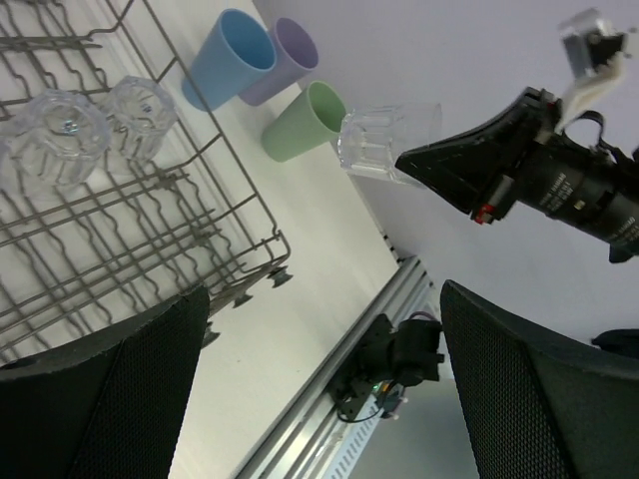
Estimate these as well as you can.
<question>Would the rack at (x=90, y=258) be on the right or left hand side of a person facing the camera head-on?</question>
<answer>right</answer>
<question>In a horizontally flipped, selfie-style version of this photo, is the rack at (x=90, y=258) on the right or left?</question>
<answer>right</answer>
